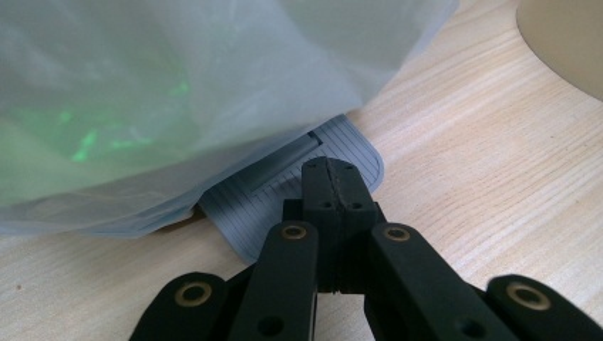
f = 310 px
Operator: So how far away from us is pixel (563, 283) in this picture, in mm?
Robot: 115 mm
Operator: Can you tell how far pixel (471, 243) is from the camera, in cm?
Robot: 12.0 cm
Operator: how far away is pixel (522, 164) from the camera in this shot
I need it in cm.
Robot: 14.1 cm
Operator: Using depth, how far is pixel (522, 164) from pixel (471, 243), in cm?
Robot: 5.2 cm
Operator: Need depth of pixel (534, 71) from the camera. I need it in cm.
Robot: 17.6 cm
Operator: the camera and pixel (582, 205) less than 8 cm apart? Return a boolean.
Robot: False
